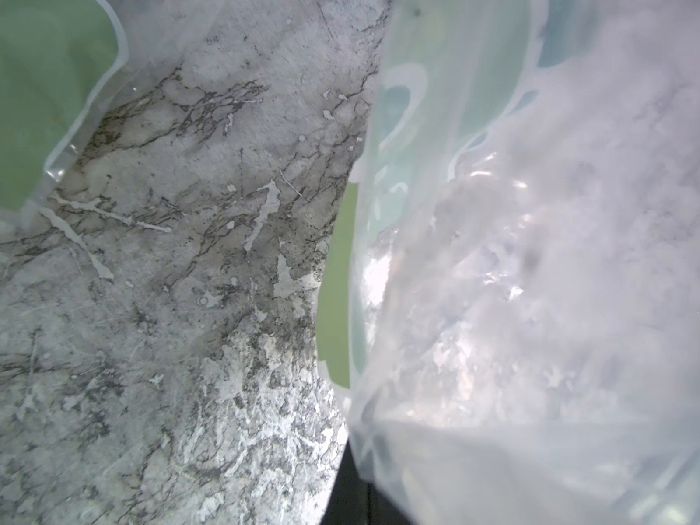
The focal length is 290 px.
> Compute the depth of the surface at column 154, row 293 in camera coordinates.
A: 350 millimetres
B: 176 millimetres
B
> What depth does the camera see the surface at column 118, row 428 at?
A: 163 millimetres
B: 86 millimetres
A
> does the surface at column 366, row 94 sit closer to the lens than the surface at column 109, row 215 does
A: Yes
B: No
B
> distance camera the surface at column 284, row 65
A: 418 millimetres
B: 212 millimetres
B
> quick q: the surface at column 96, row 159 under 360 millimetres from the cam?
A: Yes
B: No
A
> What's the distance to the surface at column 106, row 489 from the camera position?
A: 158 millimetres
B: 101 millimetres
A
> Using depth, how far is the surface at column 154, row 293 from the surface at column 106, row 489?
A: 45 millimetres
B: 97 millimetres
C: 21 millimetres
B
